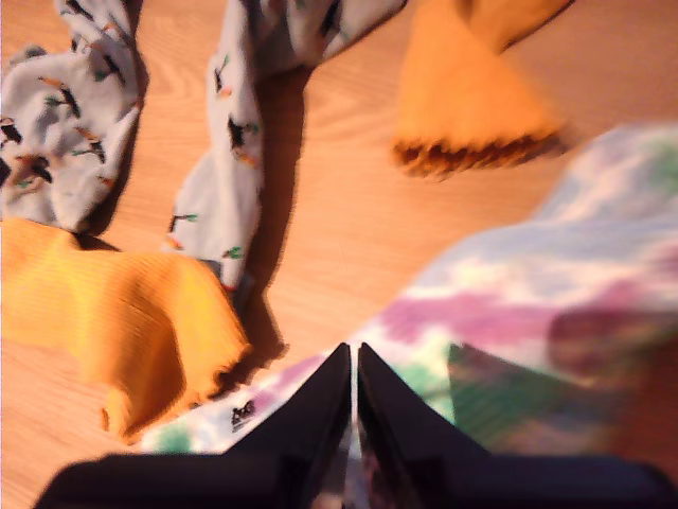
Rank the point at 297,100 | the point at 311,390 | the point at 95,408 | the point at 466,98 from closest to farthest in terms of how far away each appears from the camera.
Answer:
the point at 311,390, the point at 466,98, the point at 95,408, the point at 297,100

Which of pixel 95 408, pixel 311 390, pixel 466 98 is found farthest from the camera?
pixel 95 408

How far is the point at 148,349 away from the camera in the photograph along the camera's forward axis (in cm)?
21.9

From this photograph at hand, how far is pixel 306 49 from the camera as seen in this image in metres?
0.286

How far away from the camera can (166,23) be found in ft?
1.120

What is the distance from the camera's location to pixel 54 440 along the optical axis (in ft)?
0.822

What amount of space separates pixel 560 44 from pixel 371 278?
17.2 centimetres

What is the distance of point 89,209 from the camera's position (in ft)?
0.914

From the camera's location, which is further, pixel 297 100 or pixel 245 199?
pixel 297 100

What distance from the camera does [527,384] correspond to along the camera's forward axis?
195mm

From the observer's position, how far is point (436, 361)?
0.675 feet

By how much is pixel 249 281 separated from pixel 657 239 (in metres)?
0.190

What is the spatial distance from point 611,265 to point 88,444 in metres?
0.265

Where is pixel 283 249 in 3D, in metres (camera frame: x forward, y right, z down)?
(0.261, -0.034, -0.004)

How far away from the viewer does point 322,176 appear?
272mm

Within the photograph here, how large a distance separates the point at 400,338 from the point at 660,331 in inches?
4.03

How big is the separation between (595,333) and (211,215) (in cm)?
19.4

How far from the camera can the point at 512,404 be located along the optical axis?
194 mm

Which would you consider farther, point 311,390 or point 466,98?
point 466,98

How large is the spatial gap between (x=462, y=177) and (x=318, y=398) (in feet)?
0.606

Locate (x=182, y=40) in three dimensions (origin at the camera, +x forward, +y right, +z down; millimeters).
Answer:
(332, -113, -149)

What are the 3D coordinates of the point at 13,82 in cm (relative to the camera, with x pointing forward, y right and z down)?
(28.9, -20.1, -10.6)

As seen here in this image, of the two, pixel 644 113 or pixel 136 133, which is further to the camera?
pixel 136 133
